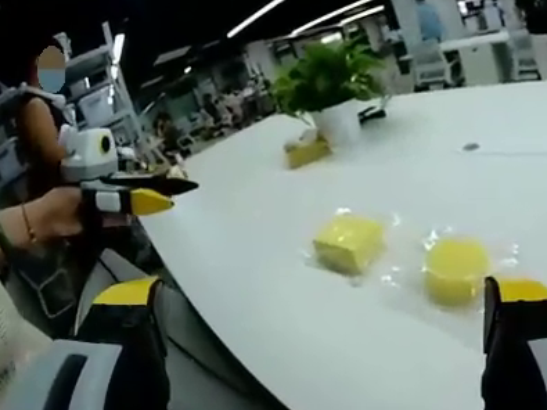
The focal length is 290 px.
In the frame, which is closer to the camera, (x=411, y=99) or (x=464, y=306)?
(x=464, y=306)

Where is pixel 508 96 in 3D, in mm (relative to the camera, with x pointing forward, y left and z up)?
(669, -754, 327)

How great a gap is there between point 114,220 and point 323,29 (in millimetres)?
5317

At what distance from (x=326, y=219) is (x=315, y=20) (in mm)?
5167

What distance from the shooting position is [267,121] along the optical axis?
2018 mm

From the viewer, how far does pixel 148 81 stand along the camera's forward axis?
5.11 meters

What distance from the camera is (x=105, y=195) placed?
0.996 feet

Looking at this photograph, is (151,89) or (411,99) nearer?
(411,99)

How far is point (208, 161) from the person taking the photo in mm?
1538

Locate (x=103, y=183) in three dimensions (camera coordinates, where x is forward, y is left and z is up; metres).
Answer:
(0.329, 0.219, 0.017)

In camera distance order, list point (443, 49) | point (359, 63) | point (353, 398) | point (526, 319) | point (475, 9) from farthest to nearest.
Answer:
1. point (475, 9)
2. point (443, 49)
3. point (359, 63)
4. point (353, 398)
5. point (526, 319)

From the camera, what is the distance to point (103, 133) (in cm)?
33.8

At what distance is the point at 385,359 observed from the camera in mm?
255

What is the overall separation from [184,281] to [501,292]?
0.55 m

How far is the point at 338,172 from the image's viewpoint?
719mm

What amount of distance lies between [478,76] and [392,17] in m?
2.70

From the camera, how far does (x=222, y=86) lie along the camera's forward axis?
5276mm

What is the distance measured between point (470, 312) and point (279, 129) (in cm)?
143.7

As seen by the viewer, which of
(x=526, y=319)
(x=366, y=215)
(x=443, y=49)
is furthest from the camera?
(x=443, y=49)

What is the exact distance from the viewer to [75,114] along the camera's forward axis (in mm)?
2043

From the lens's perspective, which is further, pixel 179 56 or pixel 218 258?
pixel 179 56

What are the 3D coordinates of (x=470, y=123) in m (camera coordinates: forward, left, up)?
(0.627, -0.519, 0.202)

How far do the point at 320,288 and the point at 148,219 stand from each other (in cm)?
80.3
